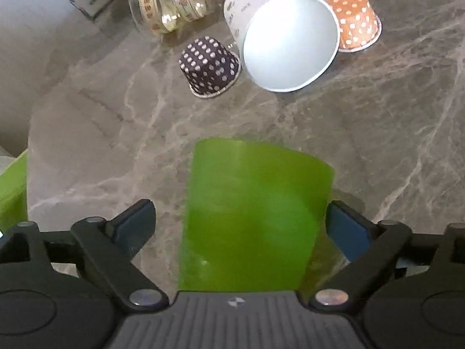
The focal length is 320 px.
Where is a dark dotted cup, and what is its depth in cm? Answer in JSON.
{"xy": [208, 67], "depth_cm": 24.4}
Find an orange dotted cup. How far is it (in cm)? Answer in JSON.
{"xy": [357, 18], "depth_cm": 20.2}
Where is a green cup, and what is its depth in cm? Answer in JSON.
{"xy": [251, 220], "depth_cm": 11.3}
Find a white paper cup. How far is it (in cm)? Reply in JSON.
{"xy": [283, 41], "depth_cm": 19.6}
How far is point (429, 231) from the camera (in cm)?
14.1
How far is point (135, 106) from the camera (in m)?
0.307
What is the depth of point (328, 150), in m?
0.193
